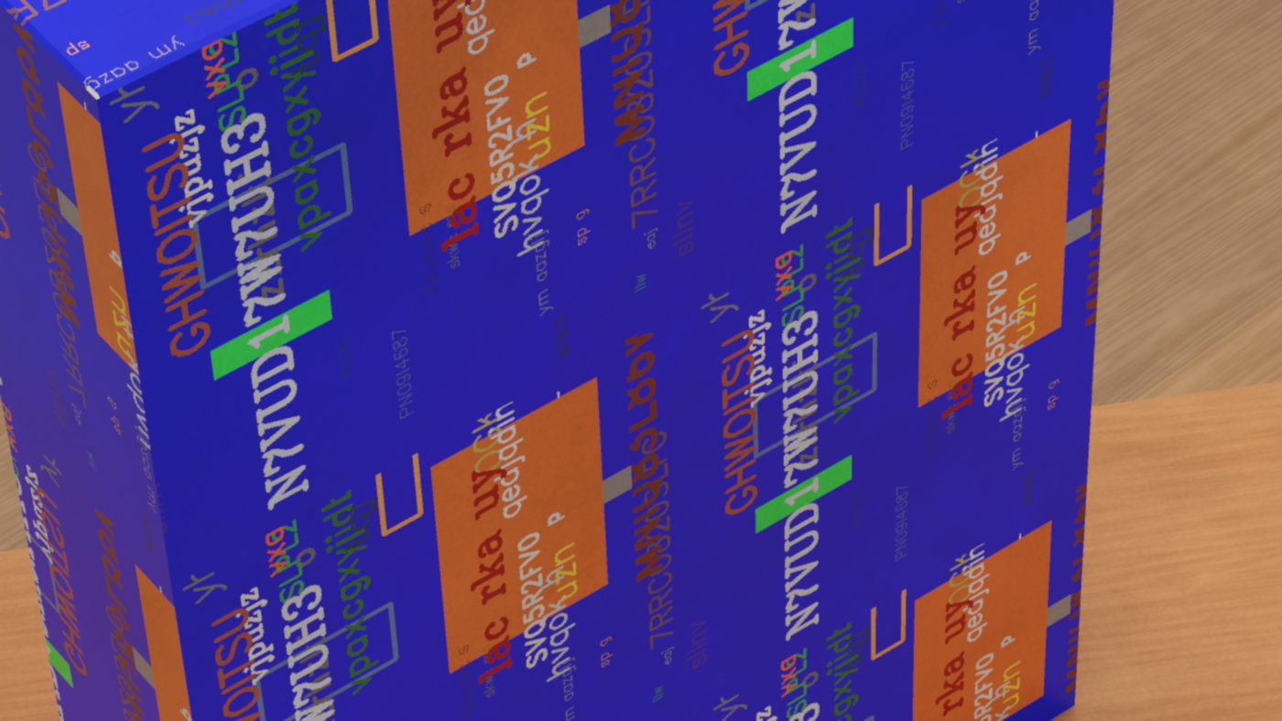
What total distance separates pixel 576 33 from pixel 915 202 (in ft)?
0.33

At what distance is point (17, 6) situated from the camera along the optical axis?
0.65 m

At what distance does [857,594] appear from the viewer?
824 millimetres

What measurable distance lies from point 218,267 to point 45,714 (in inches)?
10.09

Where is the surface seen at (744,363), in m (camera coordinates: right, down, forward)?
(0.017, 0.001, 0.762)

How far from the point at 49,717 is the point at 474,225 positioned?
0.24 metres

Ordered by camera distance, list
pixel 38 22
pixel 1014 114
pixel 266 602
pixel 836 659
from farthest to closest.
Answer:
pixel 836 659 > pixel 1014 114 > pixel 266 602 > pixel 38 22

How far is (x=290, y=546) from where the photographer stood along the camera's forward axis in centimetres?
71.5

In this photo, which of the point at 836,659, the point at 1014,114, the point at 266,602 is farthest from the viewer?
the point at 836,659

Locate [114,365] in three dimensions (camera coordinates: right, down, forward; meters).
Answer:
(-0.078, 0.001, 0.677)

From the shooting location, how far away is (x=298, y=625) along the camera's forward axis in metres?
0.73

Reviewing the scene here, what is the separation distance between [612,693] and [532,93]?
14.4 cm

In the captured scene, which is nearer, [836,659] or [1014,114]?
[1014,114]

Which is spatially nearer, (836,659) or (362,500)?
(362,500)

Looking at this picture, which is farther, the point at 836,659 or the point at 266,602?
the point at 836,659

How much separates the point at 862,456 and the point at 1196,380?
2.163 ft

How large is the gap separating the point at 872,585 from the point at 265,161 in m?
0.20

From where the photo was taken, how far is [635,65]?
70.0 centimetres

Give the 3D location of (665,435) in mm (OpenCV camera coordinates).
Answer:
(4, 12, 759)

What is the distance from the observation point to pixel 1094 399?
233.6 centimetres

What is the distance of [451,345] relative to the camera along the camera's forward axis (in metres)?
0.71

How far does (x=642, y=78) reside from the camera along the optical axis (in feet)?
2.30

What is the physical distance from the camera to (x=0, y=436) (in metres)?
2.34
